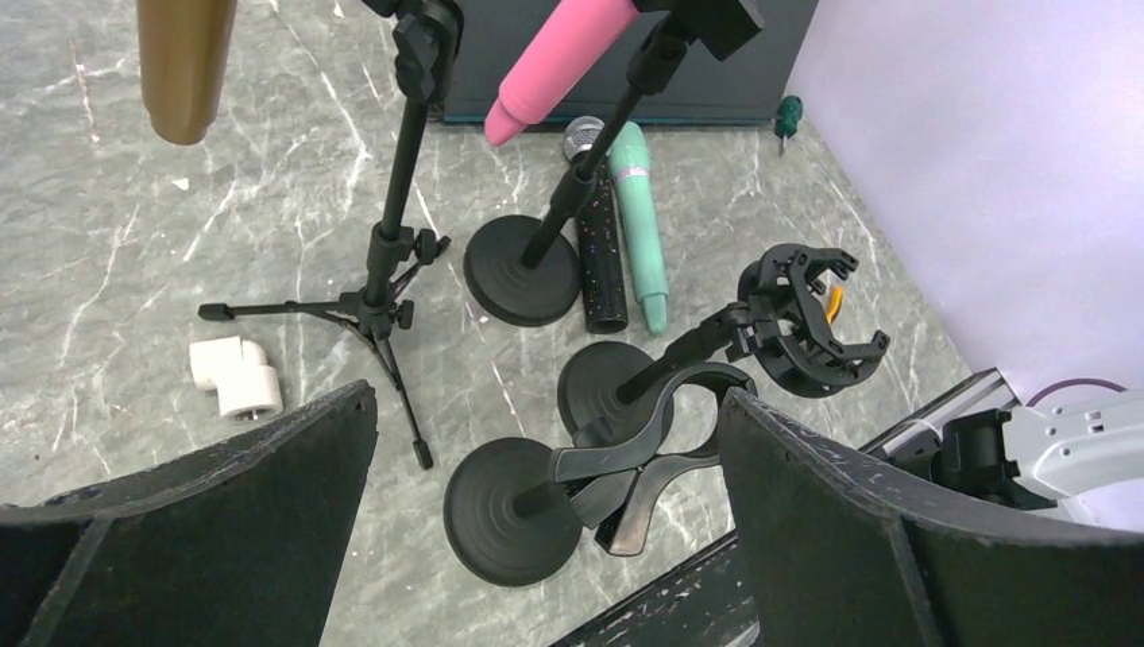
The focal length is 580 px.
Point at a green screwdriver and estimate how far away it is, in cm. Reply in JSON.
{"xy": [788, 115], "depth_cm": 78.1}
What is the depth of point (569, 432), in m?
0.494
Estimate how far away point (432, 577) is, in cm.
41.1
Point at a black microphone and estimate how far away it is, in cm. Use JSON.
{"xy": [598, 235], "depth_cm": 55.6}
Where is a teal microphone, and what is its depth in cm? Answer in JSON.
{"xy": [629, 158], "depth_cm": 60.5}
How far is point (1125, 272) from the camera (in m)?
0.625
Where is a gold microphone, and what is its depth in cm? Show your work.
Location: (173, 61)
Opposite edges: (142, 72), (223, 72)
Size in pixels = 223 - 142 = 81 px
Actual size ≈ 3.4 cm
Distance from the camera = focal length · actual size / size in pixels = 580 · 3.4 / 81 = 24.3 cm
